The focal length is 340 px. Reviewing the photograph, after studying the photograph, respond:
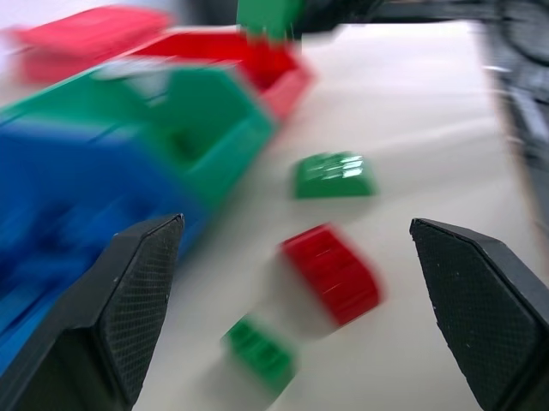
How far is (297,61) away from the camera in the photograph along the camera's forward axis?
14.48 inches

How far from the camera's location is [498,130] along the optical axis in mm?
309

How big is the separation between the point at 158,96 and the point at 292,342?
0.254 meters

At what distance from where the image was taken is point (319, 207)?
25.3 centimetres

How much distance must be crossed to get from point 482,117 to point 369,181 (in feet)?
0.553

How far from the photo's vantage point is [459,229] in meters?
0.084

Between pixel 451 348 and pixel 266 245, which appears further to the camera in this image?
pixel 266 245

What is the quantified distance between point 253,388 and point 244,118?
210 mm

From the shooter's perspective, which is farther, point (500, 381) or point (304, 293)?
point (304, 293)

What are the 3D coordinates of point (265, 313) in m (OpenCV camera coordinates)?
(-0.004, 0.059, 0.185)

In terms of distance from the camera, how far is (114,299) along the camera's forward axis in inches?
2.37

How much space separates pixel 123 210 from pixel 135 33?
421 mm

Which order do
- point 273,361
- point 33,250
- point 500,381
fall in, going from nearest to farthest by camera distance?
point 500,381 < point 273,361 < point 33,250

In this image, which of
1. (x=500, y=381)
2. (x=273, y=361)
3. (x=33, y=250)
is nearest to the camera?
(x=500, y=381)

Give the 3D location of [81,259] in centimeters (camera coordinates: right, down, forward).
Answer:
(-11.7, 3.2, 20.4)

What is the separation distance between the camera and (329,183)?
10.15 inches

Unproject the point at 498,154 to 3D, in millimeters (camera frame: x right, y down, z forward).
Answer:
(189, -44, 280)

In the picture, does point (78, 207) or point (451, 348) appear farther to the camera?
point (78, 207)

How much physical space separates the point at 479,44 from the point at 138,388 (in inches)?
23.64

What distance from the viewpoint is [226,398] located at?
0.152 metres

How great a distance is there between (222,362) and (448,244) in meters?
0.127

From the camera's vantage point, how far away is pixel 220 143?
24.0cm

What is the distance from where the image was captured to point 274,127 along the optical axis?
0.295 m
